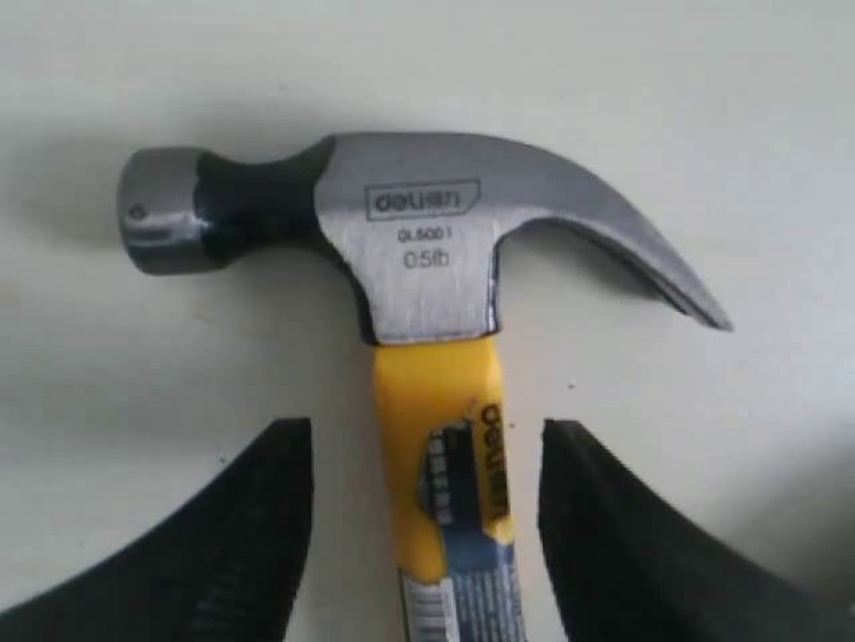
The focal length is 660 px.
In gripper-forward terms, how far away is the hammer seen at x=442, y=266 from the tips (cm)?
0.6 centimetres from the fingertips.
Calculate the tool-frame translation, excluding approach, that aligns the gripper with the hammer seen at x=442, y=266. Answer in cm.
Move 0.1 centimetres right and 3.6 centimetres up.
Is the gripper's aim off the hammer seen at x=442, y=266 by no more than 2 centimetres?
no
